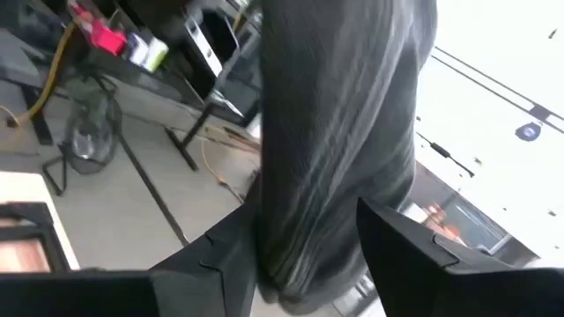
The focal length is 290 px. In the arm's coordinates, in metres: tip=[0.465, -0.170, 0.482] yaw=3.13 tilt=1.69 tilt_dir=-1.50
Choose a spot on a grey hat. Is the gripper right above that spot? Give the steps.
Grey hat: at (339, 132)
Where the gripper would land: (315, 207)
Offset right in the image ≈ -0.013 m (measured parallel to the ground, though from here the point appears right of the landing spot)
Offset up in the image ≈ -0.012 m (measured parallel to the ground, though from here the point appears above the landing spot)
Image right, in the arm's axes = (cos(yaw), sin(yaw)) = (cos(3.13), sin(3.13)) = (-1.000, 0.012)
Image up, in the arm's axes = (-sin(yaw), cos(yaw)) = (-0.012, -1.000)
Move = offset right * image right + offset up * image up = -0.013 * (-1.000, 0.012) + (-0.012) * (-0.012, -1.000) = (0.013, 0.012) m
Goal = tip + move = (0.465, -0.170) + (0.013, 0.012) = (0.478, -0.158) m
Length of the move = sqrt(0.013^2 + 0.012^2) = 0.018 m
Lined up (within 0.02 m)? 0.018 < 0.02, so yes
